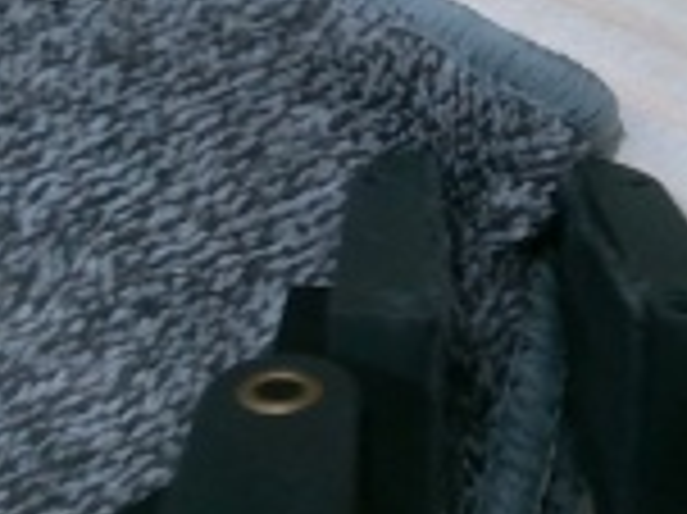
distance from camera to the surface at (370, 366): 72 millimeters
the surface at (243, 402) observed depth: 68 millimeters
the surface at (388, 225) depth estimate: 81 millimeters
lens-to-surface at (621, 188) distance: 87 millimeters
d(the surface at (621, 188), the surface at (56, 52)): 58 millimeters
